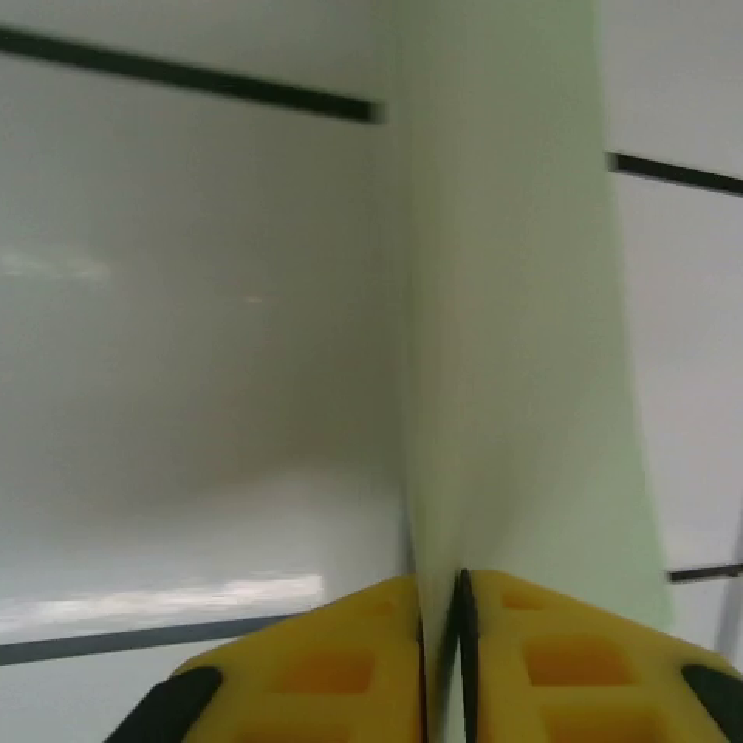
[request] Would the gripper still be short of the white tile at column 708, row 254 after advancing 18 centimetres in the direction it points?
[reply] No.
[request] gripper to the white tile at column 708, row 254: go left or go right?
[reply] Right.
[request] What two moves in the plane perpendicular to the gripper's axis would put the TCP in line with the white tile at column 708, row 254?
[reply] 6.2 centimetres to the right / 3.4 centimetres up.
